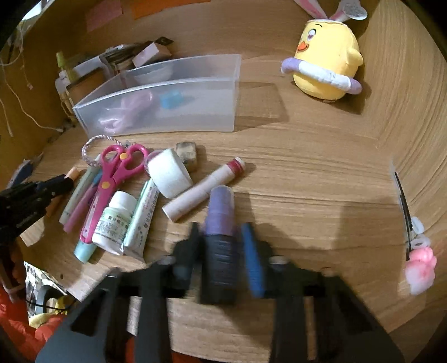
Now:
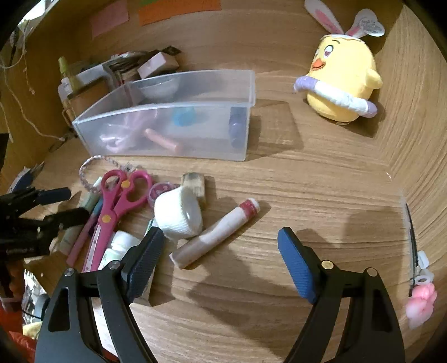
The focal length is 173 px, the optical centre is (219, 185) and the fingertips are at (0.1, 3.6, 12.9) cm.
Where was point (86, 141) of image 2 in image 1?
[85, 125]
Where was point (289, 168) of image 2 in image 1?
[275, 136]
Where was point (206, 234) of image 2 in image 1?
[196, 188]
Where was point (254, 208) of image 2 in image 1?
[240, 166]
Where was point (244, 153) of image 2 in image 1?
[232, 125]
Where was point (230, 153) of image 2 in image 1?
[220, 125]
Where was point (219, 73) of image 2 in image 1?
[209, 58]
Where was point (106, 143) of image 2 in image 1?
[105, 126]
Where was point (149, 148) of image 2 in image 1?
[145, 126]
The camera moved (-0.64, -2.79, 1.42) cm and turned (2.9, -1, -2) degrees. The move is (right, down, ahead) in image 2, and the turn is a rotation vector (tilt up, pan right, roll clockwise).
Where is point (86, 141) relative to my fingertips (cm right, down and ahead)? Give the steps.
In image 1: (85, 125)
Lens distortion: too large to triangulate
Depth by eye: about 20.8 cm
Right of the camera: about -21.4 cm
Down from the camera: about -7.1 cm
From the fingertips = (right, down, depth) - fingertips = (-21.4, -7.1, 20.8) - (0.1, 3.6, 12.9) = (-21.5, -10.7, 7.9) cm
Between the fingers? no
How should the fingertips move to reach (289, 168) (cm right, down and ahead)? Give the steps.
In image 1: (275, 136)
Lens distortion: too large to triangulate
Depth by eye: about 18.7 cm
Right of the camera: about 8.1 cm
Down from the camera: about -2.0 cm
From the fingertips = (right, down, depth) - fingertips = (8.1, -2.0, 18.7) - (0.1, 3.6, 12.9) = (8.0, -5.6, 5.8) cm
Between the fingers? no
